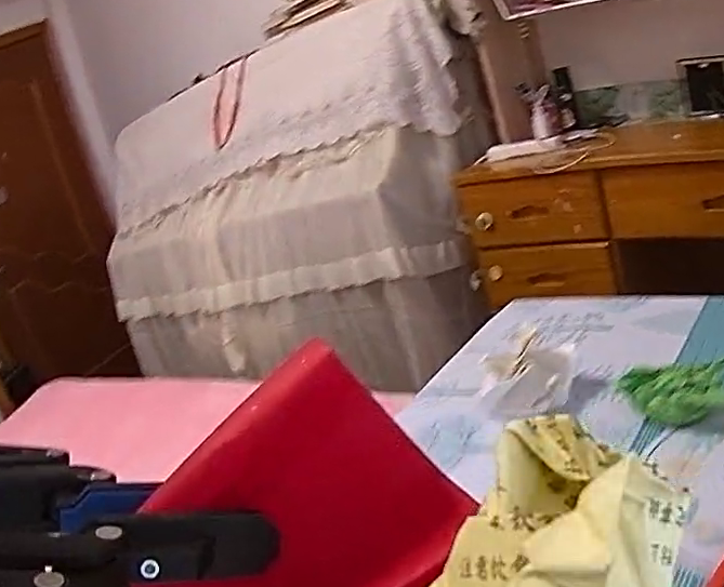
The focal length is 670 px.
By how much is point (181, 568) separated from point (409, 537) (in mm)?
65

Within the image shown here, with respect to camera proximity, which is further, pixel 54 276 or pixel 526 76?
pixel 54 276

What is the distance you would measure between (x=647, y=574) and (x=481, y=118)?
1656 millimetres

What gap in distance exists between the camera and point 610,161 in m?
1.211

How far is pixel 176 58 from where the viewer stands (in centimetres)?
263.7

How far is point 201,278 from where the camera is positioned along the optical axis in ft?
6.696

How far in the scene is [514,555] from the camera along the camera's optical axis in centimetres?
9.0

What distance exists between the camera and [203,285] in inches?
80.36

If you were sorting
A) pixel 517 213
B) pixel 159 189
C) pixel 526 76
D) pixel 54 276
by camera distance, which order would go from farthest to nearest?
pixel 54 276
pixel 159 189
pixel 526 76
pixel 517 213

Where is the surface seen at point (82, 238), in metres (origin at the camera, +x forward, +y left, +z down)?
(3.344, 1.503, -0.365)

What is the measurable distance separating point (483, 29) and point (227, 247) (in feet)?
3.000

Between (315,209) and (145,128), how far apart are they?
1.104 meters

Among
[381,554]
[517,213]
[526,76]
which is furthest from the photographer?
[526,76]

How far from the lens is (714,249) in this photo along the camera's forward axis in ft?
3.714

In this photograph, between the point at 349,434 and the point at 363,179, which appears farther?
the point at 363,179

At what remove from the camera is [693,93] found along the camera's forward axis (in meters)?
1.439

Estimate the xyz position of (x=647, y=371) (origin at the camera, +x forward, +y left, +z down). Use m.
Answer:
(0.489, -0.226, 0.057)

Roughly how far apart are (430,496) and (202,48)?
2.651 meters

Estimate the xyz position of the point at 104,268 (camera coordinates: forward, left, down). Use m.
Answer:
(3.418, 1.400, -0.198)

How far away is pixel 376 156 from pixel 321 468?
1412mm

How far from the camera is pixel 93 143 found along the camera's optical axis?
333.9 centimetres

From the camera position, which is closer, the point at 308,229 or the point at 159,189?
the point at 308,229

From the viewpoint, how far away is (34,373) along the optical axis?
10.035ft
